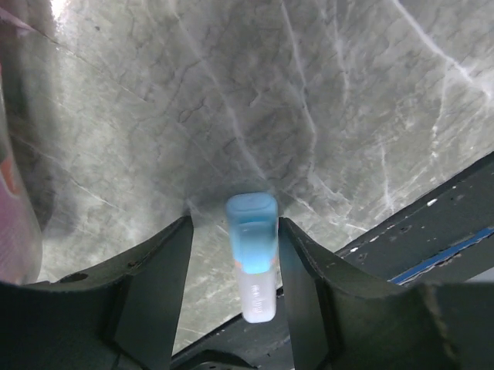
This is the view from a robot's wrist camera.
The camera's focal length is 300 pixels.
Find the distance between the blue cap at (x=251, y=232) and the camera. Its depth is about 5.4 inches.
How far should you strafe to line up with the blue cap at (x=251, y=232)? I'd say 0.3 inches right.
